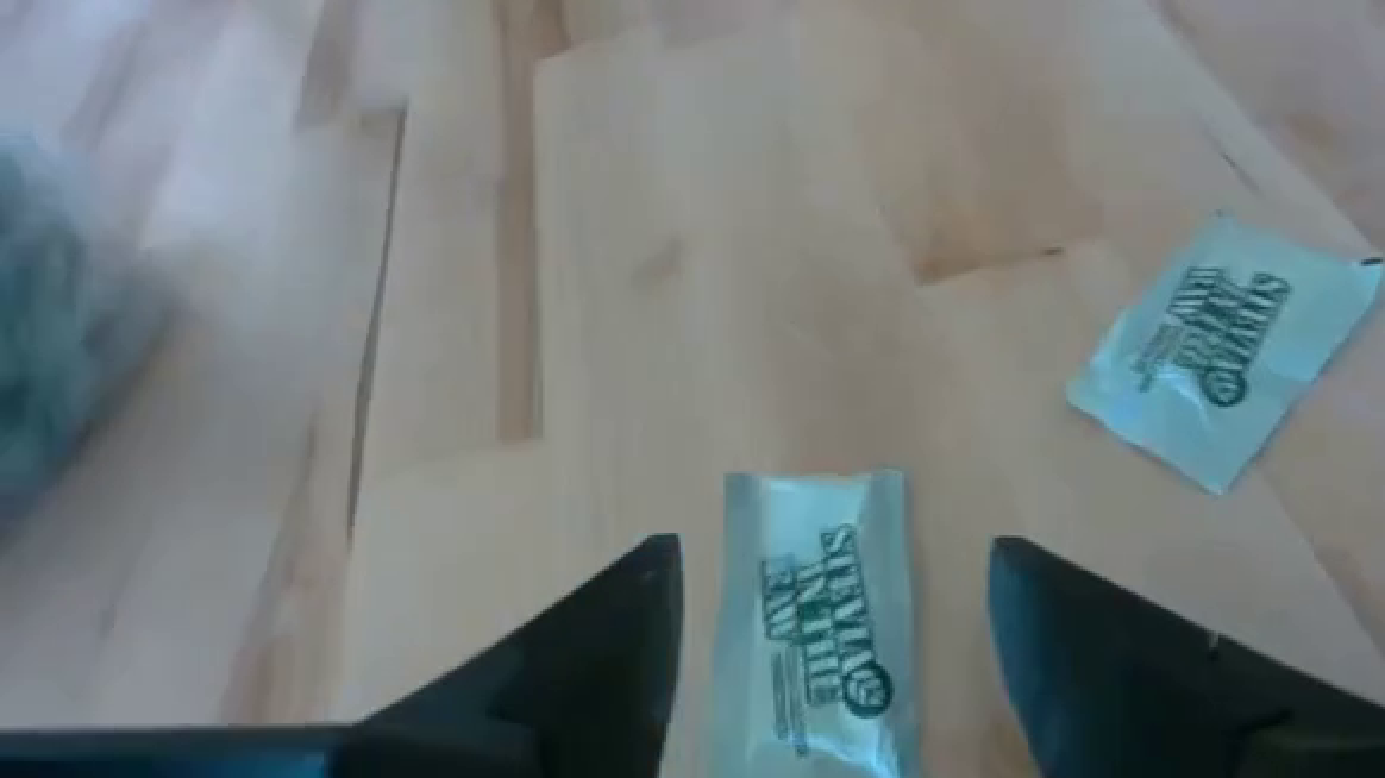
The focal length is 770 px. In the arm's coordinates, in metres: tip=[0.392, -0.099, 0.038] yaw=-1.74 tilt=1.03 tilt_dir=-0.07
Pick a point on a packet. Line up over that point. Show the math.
Packet: at (812, 712)
Spot straight below the gripper: (853, 639)
Offset right in the picture ≈ -0.007 m
Offset up in the picture ≈ -0.010 m
Picture right, in the arm's axes = (cos(yaw), sin(yaw)) = (cos(-1.74), sin(-1.74)) = (-0.168, -0.986)
Picture up, in the arm's axes = (-sin(yaw), cos(yaw)) = (0.986, -0.168)
Move = offset right × picture right + offset up × picture up = -0.007 × (-0.168, -0.986) + (-0.010) × (0.986, -0.168) = (-0.009, 0.009) m
New position = tip + move = (0.392, -0.099) + (-0.009, 0.009) = (0.383, -0.090) m
Length of the move = √((-0.009)² + 0.009²) = 0.013 m
Lined up before moving (within 0.02 m)? 0.013 < 0.02, so yes
